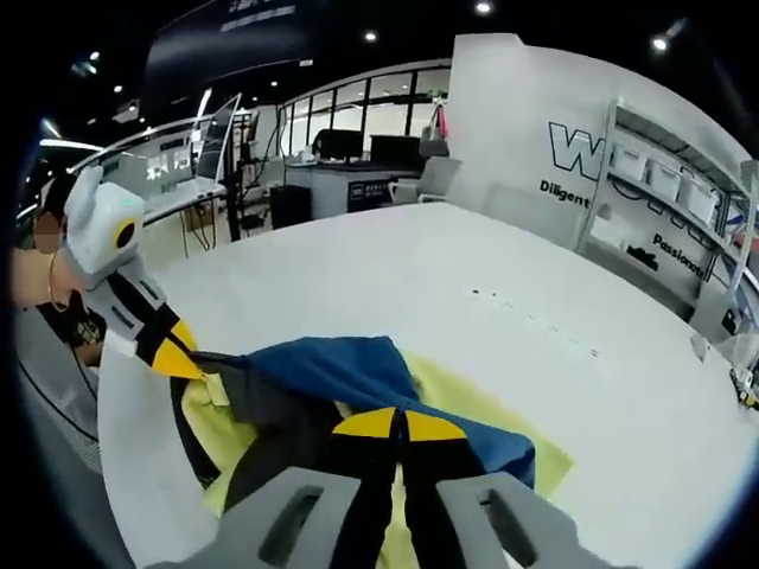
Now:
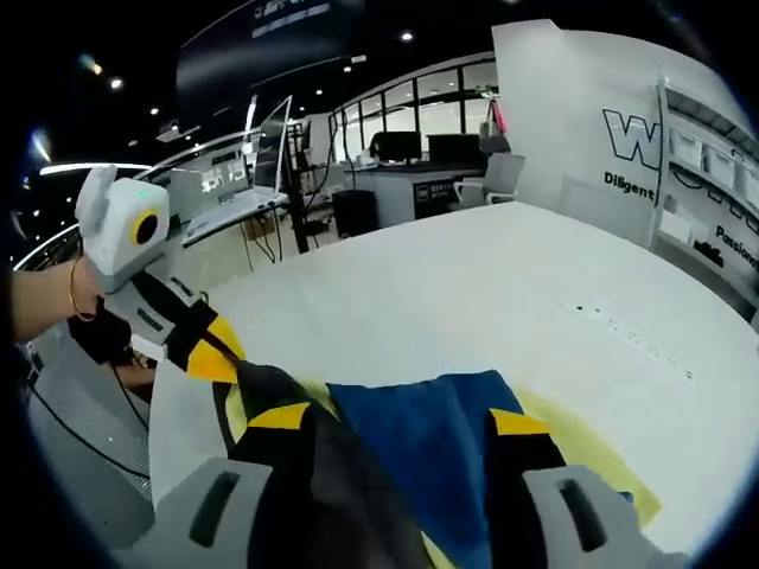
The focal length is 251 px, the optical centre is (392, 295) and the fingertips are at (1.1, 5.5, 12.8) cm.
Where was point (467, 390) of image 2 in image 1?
[363, 353]
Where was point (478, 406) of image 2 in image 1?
[372, 367]
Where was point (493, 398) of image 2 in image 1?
[385, 360]
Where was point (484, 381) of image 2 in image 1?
[377, 345]
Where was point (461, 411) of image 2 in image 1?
[358, 371]
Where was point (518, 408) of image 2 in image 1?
[405, 369]
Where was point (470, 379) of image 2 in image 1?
[365, 344]
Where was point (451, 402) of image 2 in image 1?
[349, 363]
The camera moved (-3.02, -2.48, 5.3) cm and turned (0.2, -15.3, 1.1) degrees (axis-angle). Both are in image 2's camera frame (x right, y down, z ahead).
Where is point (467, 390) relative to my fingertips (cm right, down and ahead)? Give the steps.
Match in image 1: (363, 353)
Lens distortion: too large to triangulate
Depth ≈ 18.2 cm
Right of the camera ≈ 6.0 cm
Down from the camera ≈ 7.5 cm
From the fingertips = (right, down, depth) − fingertips = (6.0, 7.5, 18.2) − (1.1, 5.5, 12.8) = (4.9, 2.0, 5.4) cm
Between the fingers? no
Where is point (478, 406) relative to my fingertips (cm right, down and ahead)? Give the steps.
Match in image 1: (372, 367)
Lens distortion: too large to triangulate
Depth ≈ 16.7 cm
Right of the camera ≈ 6.5 cm
Down from the camera ≈ 8.2 cm
From the fingertips = (right, down, depth) − fingertips = (6.5, 8.2, 16.7) − (1.1, 5.5, 12.8) = (5.4, 2.7, 3.9) cm
Between the fingers? no
